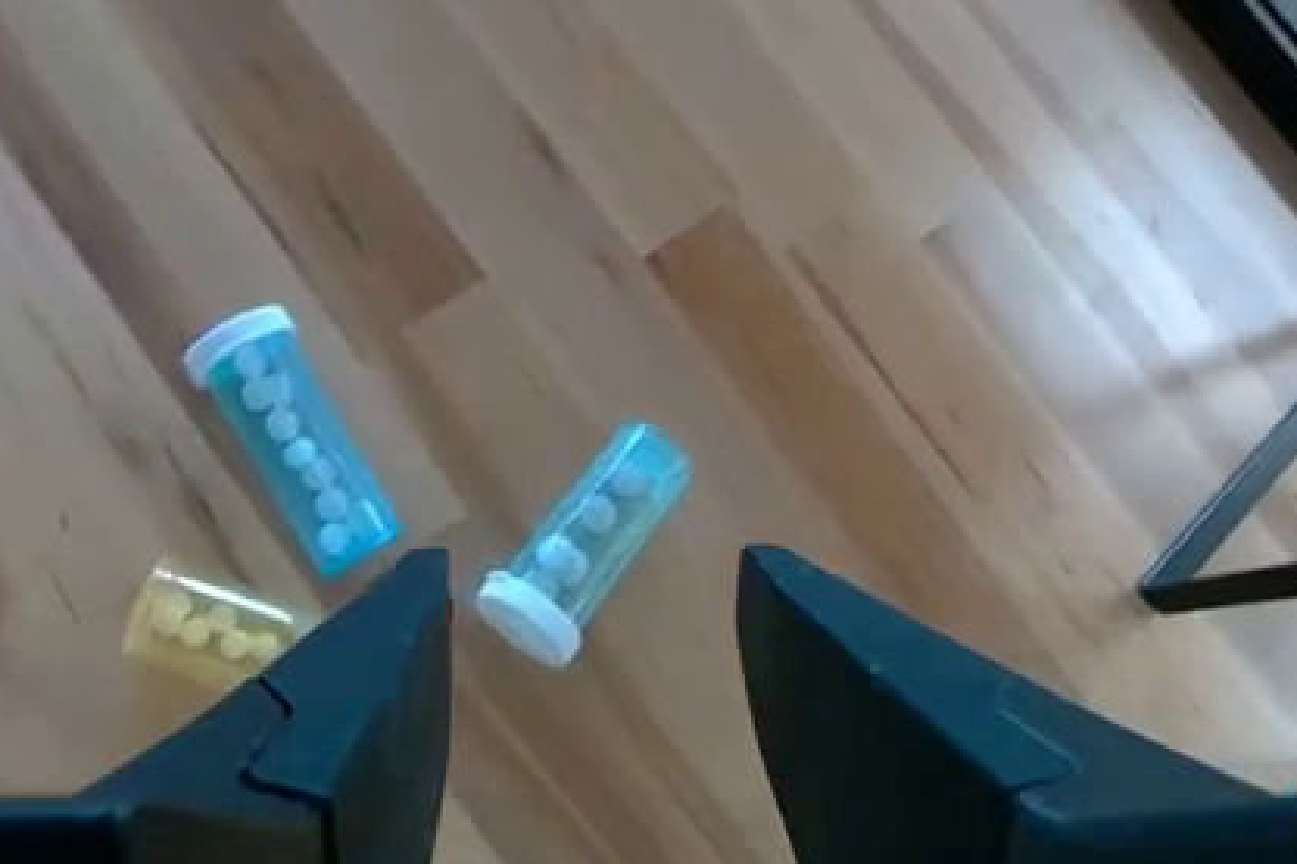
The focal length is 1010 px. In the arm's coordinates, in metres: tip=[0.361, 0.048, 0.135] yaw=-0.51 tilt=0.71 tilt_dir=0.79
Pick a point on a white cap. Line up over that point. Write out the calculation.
White cap: pixel (512, 603)
Spot straight below the gripper: (424, 674)
Offset right in the image: about 0.017 m
Offset up in the image: about 0.015 m
Image right, in the arm's axes = (cos(yaw), sin(yaw)) = (cos(-0.51), sin(-0.51)) = (0.873, -0.488)
Image up, in the arm's axes = (-sin(yaw), cos(yaw)) = (0.488, 0.873)
Move = offset right * image right + offset up * image up = 0.017 * (0.873, -0.488) + 0.015 * (0.488, 0.873) = (0.022, 0.005) m
New position = tip + move = (0.361, 0.048) + (0.022, 0.005) = (0.383, 0.053) m
Length of the move = sqrt(0.022^2 + 0.005^2) = 0.023 m
Lined up before moving (within 0.02 m)? 0.023 >= 0.02, so no
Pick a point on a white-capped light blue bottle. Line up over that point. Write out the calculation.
White-capped light blue bottle: pixel (241, 363)
Spot straight below the gripper: (424, 674)
Offset right in the image: about -0.048 m
Offset up in the image: about 0.070 m
Image right, in the arm's axes = (cos(yaw), sin(yaw)) = (cos(-0.51), sin(-0.51)) = (0.873, -0.488)
Image up, in the arm's axes = (-sin(yaw), cos(yaw)) = (0.488, 0.873)
Move = offset right * image right + offset up * image up = -0.048 * (0.873, -0.488) + 0.070 * (0.488, 0.873) = (-0.008, 0.085) m
New position = tip + move = (0.361, 0.048) + (-0.008, 0.085) = (0.353, 0.133) m
Length of the move = sqrt((-0.008)^2 + 0.085^2) = 0.085 m
Lined up before moving (within 0.02 m)? 0.085 >= 0.02, so no
